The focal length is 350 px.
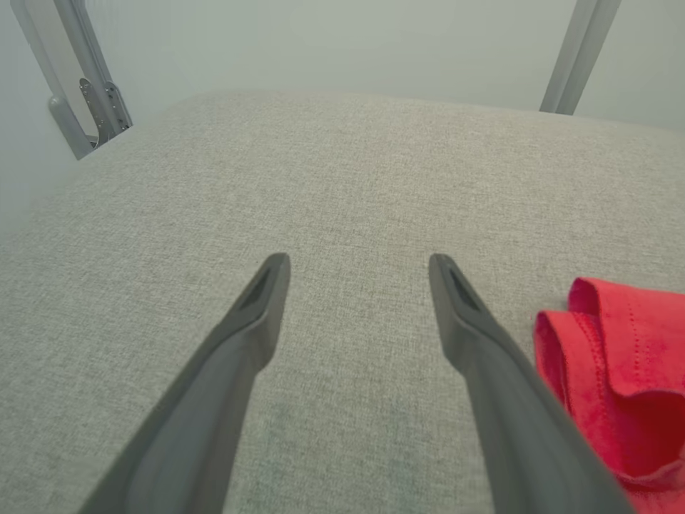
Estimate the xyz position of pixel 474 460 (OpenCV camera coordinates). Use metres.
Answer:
(0.051, 0.077, 0.132)

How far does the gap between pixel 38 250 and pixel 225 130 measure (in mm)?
173

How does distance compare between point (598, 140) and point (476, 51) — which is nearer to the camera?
point (598, 140)

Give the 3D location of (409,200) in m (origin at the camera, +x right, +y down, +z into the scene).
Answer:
(0.046, -0.038, 0.232)

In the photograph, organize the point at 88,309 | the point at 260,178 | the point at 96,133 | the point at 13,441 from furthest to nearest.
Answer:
the point at 96,133, the point at 260,178, the point at 88,309, the point at 13,441

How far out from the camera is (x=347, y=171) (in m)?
0.257

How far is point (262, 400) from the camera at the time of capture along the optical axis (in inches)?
5.82

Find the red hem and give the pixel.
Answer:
(662, 370)

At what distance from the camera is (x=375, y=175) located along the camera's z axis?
252 millimetres

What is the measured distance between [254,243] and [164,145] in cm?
16.4

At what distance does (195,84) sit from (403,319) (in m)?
0.752

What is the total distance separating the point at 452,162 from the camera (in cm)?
26.5

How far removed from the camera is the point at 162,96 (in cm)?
74.6

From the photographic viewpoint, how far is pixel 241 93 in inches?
15.44

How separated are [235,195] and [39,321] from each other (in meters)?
0.127

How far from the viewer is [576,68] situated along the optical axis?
59.2 cm

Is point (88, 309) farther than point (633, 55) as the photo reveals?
No

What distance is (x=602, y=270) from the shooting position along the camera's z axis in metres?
0.189
